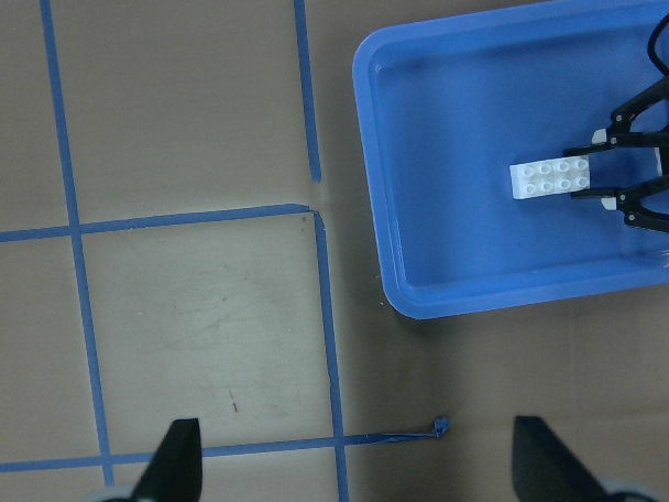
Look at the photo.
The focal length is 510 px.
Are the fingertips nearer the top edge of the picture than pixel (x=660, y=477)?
yes
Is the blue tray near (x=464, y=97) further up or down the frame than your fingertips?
up
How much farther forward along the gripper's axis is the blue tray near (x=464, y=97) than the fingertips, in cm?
34.5 cm
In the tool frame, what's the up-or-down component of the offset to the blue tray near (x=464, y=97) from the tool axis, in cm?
up: 15.8 cm
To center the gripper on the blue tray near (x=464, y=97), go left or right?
right
